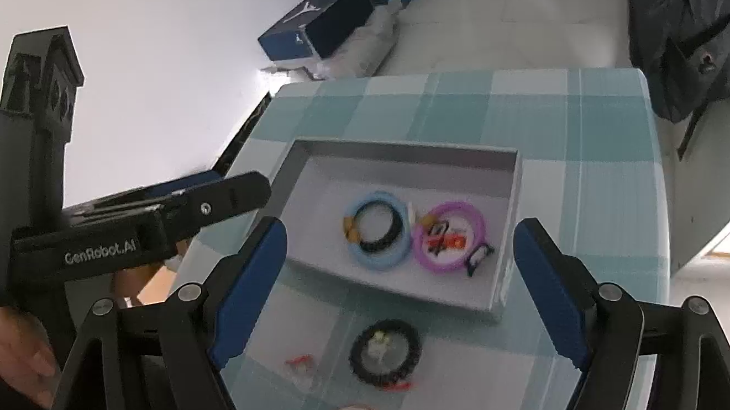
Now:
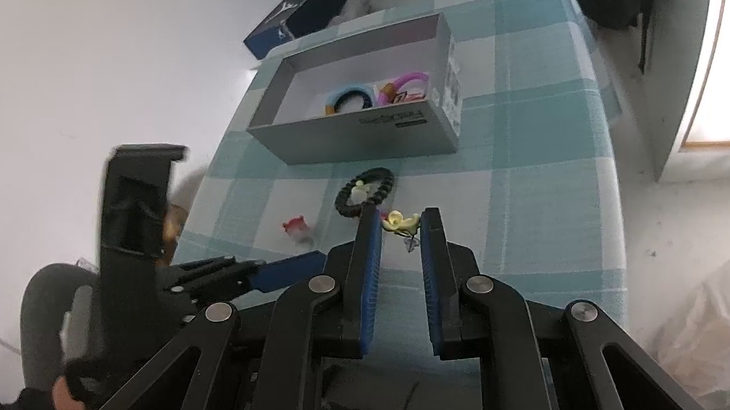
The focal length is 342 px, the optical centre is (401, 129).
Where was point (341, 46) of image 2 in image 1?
[373, 148]
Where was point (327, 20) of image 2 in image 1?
[350, 30]
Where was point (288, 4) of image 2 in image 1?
[311, 5]
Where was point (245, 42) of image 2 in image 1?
[259, 39]
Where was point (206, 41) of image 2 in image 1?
[218, 34]
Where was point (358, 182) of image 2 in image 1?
[378, 333]
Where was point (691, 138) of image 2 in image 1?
[719, 249]
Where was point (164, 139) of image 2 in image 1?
[162, 135]
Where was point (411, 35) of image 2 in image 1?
[471, 162]
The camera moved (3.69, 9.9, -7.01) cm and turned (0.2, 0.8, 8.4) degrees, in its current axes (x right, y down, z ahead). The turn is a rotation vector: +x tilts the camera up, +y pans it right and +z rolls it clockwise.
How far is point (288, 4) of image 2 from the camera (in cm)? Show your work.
Match in image 1: (311, 5)
Lens distortion: too large to triangulate
Depth by eye ~ 124.3 cm
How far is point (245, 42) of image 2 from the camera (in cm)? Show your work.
Match in image 1: (259, 39)
Lens distortion: too large to triangulate
Depth by eye ~ 118.2 cm
